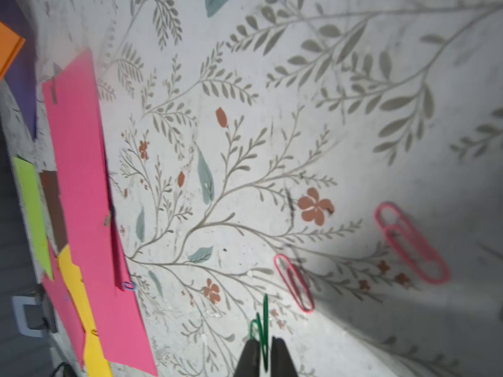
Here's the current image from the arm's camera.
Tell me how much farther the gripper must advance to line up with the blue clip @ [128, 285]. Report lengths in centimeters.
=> 11.7 centimeters
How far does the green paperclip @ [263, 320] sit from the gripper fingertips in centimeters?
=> 2.6 centimeters
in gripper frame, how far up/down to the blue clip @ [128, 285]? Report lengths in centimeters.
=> down by 7.3 centimeters
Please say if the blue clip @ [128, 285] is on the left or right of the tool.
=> left
